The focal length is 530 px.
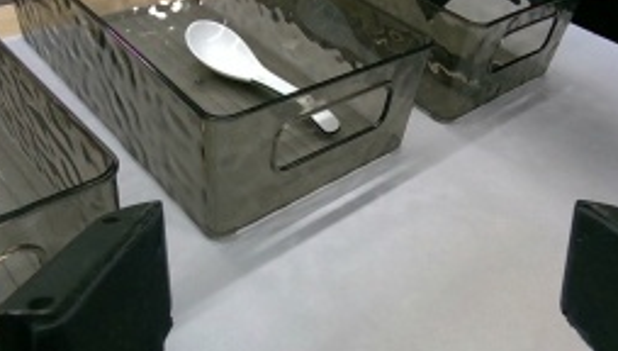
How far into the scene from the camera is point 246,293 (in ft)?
0.811

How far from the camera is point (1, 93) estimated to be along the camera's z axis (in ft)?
0.918

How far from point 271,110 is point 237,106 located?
12.9 cm

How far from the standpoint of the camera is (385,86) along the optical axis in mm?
290

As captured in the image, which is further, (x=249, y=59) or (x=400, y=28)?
(x=249, y=59)

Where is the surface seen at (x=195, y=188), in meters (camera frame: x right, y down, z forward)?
(-0.055, 0.007, 0.257)

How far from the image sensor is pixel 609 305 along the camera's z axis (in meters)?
0.083

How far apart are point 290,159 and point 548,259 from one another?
0.159 m

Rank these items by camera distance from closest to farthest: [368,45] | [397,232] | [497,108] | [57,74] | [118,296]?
1. [118,296]
2. [397,232]
3. [368,45]
4. [57,74]
5. [497,108]

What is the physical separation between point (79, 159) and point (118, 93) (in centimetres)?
8.0

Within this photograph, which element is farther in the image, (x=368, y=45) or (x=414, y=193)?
(x=368, y=45)

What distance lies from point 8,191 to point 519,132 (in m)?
0.329

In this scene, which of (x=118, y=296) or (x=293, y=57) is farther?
(x=293, y=57)

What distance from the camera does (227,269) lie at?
25.7cm

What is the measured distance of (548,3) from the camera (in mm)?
376

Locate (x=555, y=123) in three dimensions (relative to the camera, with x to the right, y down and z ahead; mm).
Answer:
(188, -40, 396)

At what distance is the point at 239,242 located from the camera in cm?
27.0

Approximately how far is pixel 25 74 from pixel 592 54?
1.570 feet

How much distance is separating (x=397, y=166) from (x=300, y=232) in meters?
0.089

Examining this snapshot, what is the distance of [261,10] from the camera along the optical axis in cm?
41.5

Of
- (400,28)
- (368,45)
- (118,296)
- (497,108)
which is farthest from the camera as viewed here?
(497,108)

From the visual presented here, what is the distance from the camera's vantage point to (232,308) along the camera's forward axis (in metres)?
0.240

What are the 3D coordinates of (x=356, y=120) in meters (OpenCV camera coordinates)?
(0.033, -0.037, 0.363)
